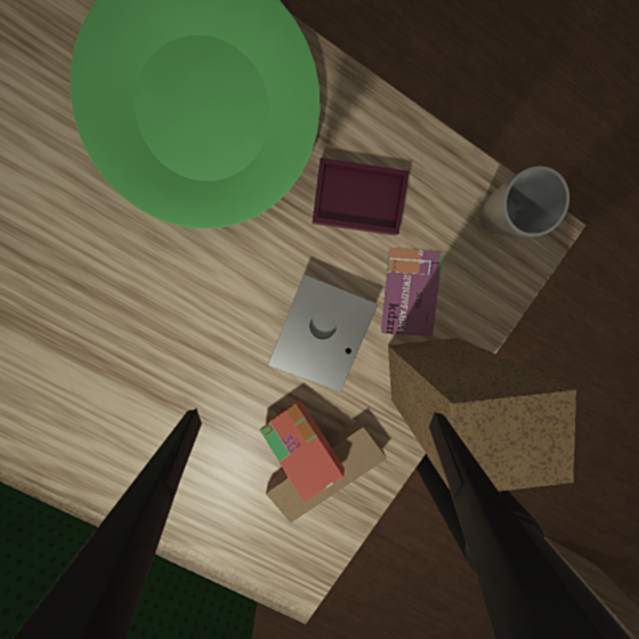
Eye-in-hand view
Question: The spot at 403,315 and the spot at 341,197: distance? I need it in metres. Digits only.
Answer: 0.130

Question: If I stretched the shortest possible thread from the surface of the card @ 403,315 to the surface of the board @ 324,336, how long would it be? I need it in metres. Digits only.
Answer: 0.009

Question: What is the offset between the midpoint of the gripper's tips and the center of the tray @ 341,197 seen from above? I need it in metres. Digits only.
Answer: 0.143

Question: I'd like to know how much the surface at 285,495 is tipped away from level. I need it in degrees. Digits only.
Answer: 0

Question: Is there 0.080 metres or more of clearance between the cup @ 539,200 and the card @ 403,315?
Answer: nope

